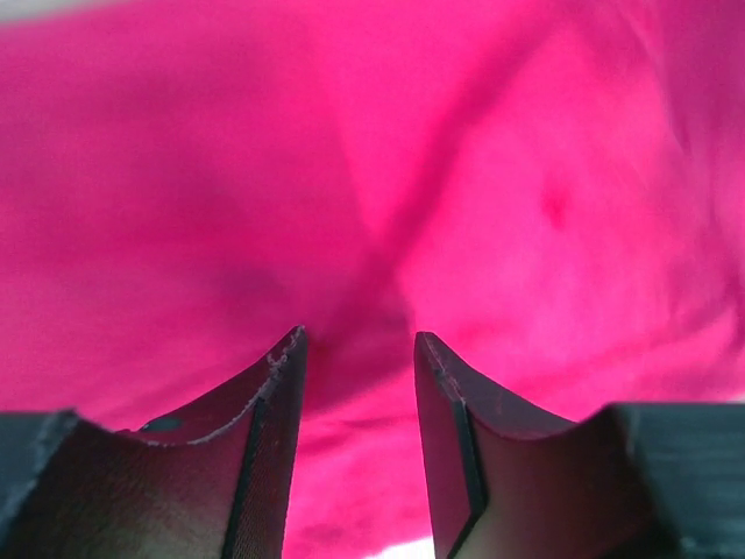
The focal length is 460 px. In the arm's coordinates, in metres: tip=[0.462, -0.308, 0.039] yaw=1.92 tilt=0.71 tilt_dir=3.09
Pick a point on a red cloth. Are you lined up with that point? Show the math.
Red cloth: pixel (505, 177)
Where the gripper would land if it went straight down: (350, 323)
Gap right in the picture: about 0.056 m
Gap up in the picture: about 0.051 m
Picture right, in the arm's axes = (cos(yaw), sin(yaw)) = (cos(1.92), sin(1.92)) = (-0.342, 0.940)
Picture up, in the arm's axes = (-sin(yaw), cos(yaw)) = (-0.940, -0.342)
Move = gap right * picture right + gap up * picture up = 0.056 * (-0.342, 0.940) + 0.051 * (-0.940, -0.342) = (-0.067, 0.035) m
New position = tip + move = (0.462, -0.308) + (-0.067, 0.035) = (0.395, -0.273) m
Length of the move = sqrt((-0.067)^2 + 0.035^2) = 0.076 m
Lined up (within 0.02 m)? 0.076 >= 0.02, so no
